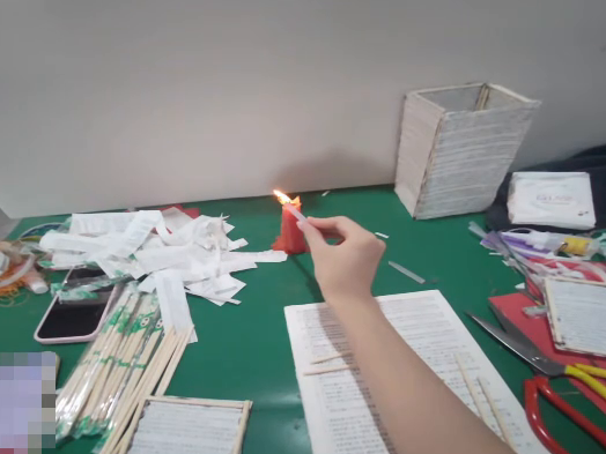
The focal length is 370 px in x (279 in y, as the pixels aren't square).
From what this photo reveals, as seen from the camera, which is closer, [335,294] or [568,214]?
[335,294]

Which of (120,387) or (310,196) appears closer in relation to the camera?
(120,387)

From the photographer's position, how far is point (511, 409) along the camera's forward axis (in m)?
0.31

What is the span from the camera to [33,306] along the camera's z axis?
438mm

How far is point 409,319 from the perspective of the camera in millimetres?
407

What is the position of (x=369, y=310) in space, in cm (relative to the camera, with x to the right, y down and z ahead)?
(5.8, 9.9, 31.7)

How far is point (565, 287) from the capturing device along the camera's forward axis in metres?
0.42

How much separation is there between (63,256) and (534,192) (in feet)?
2.14

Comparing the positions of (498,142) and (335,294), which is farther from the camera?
(498,142)

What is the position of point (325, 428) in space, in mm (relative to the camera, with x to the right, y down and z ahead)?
(19, 233, 295)

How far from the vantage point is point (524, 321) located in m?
0.40

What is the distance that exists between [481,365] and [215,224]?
406 mm

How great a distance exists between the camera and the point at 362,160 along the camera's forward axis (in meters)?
0.62

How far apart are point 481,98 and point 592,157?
0.23 metres

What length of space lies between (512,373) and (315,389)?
0.613 feet

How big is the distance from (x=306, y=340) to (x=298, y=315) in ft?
0.14

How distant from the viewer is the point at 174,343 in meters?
0.38

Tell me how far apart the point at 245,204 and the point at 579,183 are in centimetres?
49.5

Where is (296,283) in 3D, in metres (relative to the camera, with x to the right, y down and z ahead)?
(-0.009, 0.102, 0.481)

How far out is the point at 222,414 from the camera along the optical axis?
304 mm

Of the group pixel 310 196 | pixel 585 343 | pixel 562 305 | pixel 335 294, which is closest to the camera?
pixel 335 294

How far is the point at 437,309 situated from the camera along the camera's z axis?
0.42m

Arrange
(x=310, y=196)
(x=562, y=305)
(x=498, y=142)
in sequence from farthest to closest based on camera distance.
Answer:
(x=310, y=196)
(x=498, y=142)
(x=562, y=305)
